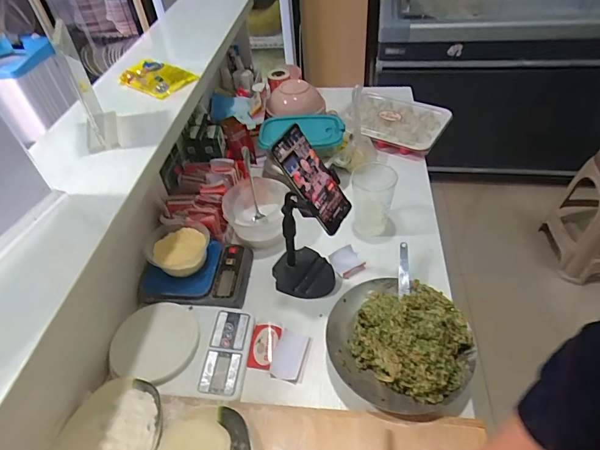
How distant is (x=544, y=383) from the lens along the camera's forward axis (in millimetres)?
410

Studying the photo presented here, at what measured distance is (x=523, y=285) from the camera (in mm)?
1639

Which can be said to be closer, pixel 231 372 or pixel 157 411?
pixel 157 411

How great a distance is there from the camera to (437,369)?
53.9 centimetres

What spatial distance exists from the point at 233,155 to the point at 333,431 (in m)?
0.691

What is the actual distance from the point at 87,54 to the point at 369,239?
2.038m

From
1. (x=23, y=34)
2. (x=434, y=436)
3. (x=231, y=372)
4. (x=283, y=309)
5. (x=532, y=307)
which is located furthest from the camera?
(x=23, y=34)

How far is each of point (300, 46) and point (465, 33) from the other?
89.4 centimetres

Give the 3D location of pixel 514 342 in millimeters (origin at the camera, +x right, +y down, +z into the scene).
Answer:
(906, 499, 1650)

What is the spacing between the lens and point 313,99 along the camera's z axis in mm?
998

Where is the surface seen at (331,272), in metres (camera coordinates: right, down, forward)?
(0.061, 0.094, 0.765)

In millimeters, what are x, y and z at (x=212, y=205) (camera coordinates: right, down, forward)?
(-179, -41, 801)

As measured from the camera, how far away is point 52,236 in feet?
1.567

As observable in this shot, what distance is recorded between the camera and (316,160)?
57.8 centimetres

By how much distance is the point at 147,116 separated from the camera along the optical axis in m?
0.671

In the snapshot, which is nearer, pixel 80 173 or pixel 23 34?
pixel 80 173

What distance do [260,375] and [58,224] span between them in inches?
14.54

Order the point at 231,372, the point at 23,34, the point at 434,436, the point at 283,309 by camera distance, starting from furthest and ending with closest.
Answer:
1. the point at 23,34
2. the point at 283,309
3. the point at 231,372
4. the point at 434,436

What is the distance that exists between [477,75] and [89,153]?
1584mm

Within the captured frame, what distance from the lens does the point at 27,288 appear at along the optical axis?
0.439 m

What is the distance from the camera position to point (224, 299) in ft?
2.322

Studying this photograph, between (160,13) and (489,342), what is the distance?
207.2 centimetres

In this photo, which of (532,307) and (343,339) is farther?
(532,307)
